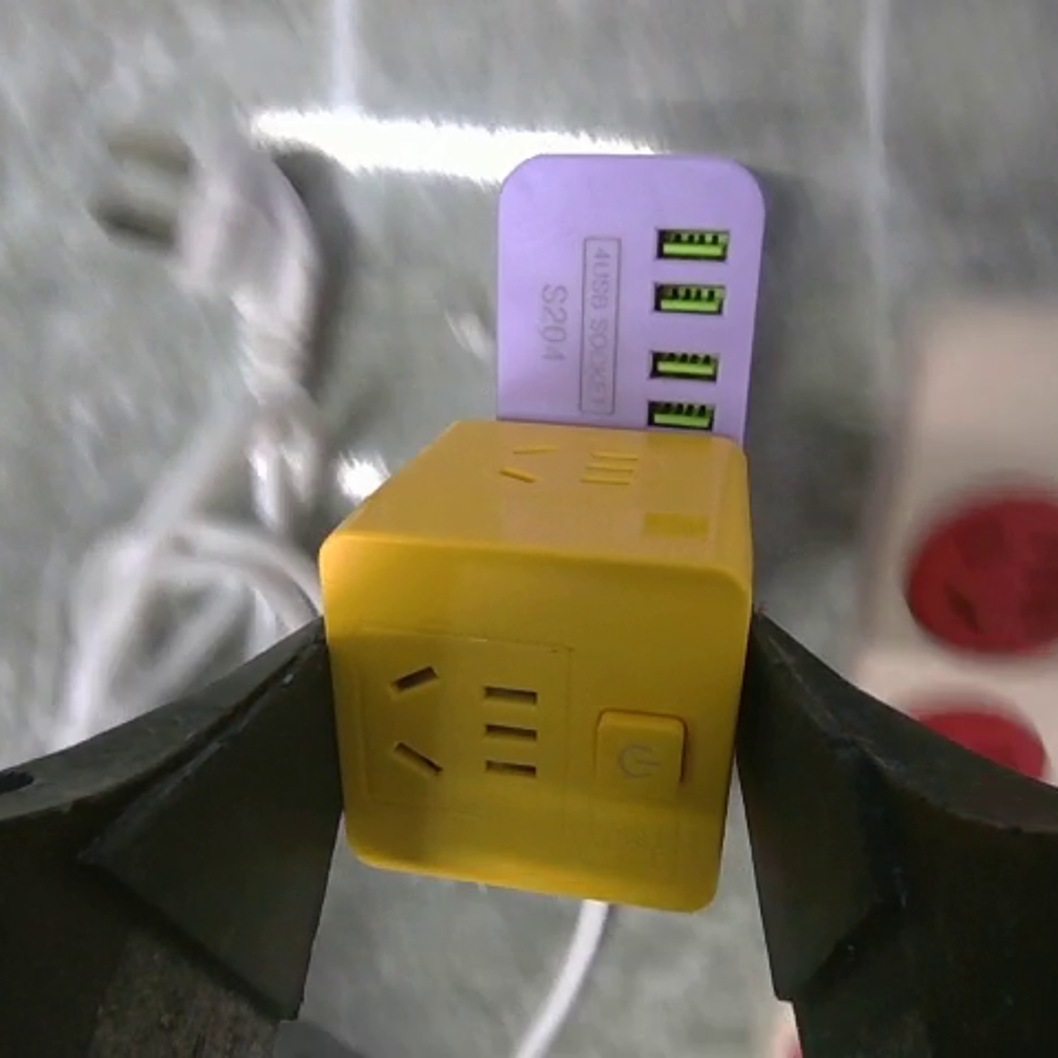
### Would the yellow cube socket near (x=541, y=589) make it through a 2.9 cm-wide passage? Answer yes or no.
No.

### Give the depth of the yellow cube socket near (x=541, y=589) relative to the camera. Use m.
0.113 m.

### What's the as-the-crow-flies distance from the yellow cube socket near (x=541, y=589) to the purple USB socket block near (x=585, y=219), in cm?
7.8 cm.

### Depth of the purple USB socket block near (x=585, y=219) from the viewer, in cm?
15.7 cm.

